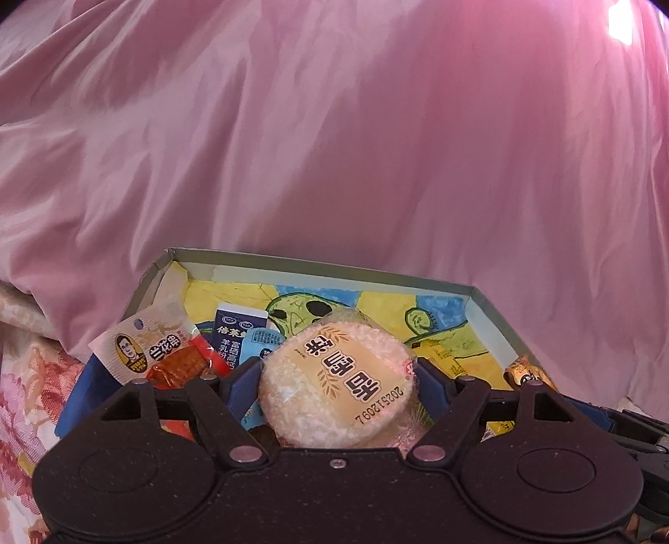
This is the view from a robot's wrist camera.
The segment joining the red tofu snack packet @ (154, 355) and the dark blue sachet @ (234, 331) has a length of 0.079 metres.
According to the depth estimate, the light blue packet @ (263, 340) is 0.197 metres from the camera.
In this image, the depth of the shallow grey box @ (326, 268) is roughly 0.310 metres.
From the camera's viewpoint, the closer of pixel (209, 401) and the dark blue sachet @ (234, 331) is pixel (209, 401).
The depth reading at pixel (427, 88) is 0.252 metres.
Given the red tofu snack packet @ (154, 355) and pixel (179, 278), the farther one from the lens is pixel (179, 278).
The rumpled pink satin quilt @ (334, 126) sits 0.247 metres from the camera.
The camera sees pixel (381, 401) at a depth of 0.114 metres.
